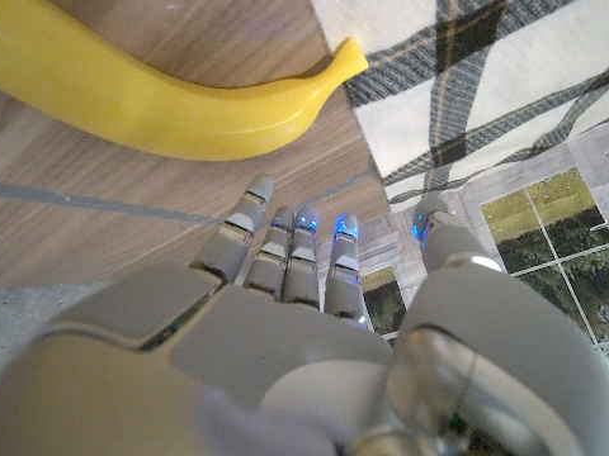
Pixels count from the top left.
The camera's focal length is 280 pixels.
[INFO] the surface at (603, 316) distance to camera: 15.7 inches
[INFO] the surface at (528, 271) distance to camera: 17.7 inches
[INFO] the surface at (8, 318) distance to camera: 14.0 inches
